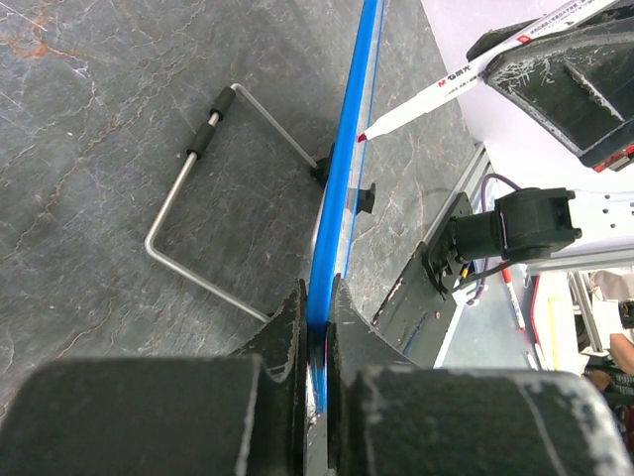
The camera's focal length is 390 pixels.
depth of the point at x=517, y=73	16.5 cm.
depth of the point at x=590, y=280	134.3 cm.
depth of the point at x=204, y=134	26.9 cm.
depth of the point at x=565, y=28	16.3 cm.
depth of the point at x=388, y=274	42.6 cm.
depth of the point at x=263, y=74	32.9 cm.
